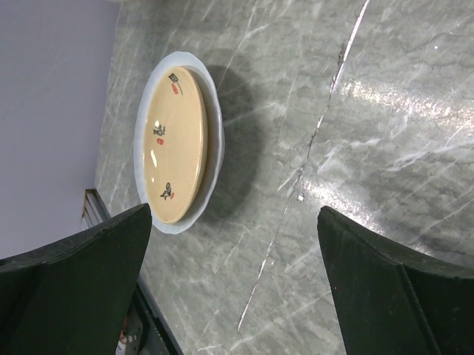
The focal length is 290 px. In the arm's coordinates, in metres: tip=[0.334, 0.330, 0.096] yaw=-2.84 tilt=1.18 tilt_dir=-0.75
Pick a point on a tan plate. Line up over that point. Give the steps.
Tan plate: pixel (175, 146)
Going straight down, the gripper lands at: (326, 206)
Error right in the image ≈ -0.165 m
Error up in the image ≈ 0.059 m
Image right, in the arm's axes = (cos(yaw), sin(yaw)) = (cos(-2.84), sin(-2.84)) = (-0.955, -0.297)
Image up, in the arm's axes = (-sin(yaw), cos(yaw)) = (0.297, -0.955)
Move = error right * image right + error up * image up = -0.165 * (-0.955, -0.297) + 0.059 * (0.297, -0.955) = (0.175, -0.007) m
Goal = tip + move = (0.334, 0.330) + (0.175, -0.007) = (0.509, 0.323) m
Distance to move = sqrt(0.175^2 + (-0.007)^2) = 0.175 m
Lined up to begin with (within 0.02 m)? 0.175 >= 0.02, so no
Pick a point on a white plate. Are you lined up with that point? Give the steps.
White plate: pixel (185, 59)
Going straight down, the gripper lands at: (326, 206)
Error right in the image ≈ -0.120 m
Error up in the image ≈ 0.134 m
Image right, in the arm's axes = (cos(yaw), sin(yaw)) = (cos(-2.84), sin(-2.84)) = (-0.955, -0.297)
Image up, in the arm's axes = (-sin(yaw), cos(yaw)) = (0.297, -0.955)
Move = error right * image right + error up * image up = -0.120 * (-0.955, -0.297) + 0.134 * (0.297, -0.955) = (0.154, -0.092) m
Goal = tip + move = (0.334, 0.330) + (0.154, -0.092) = (0.488, 0.238) m
Distance to move = sqrt(0.154^2 + (-0.092)^2) = 0.179 m
Lined up (within 0.02 m)? 0.179 >= 0.02, so no
